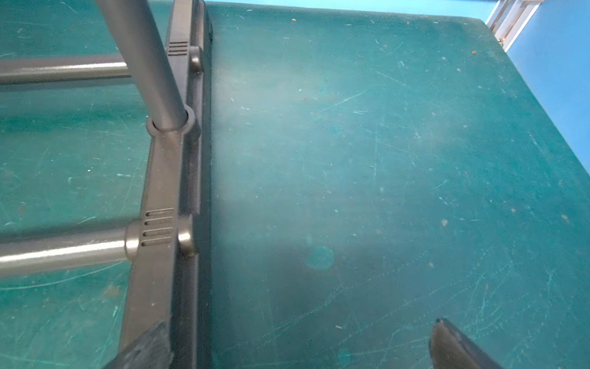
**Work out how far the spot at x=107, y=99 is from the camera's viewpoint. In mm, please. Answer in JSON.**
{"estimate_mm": 245}

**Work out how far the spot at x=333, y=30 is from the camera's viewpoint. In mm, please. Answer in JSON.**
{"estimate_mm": 335}

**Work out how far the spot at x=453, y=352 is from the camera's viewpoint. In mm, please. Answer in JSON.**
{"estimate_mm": 83}

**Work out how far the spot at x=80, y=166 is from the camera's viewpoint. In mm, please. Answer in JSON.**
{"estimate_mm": 208}

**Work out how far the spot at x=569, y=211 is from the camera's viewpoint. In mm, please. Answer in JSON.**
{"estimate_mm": 221}

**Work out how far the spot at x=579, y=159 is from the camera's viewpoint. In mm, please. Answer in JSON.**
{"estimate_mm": 269}

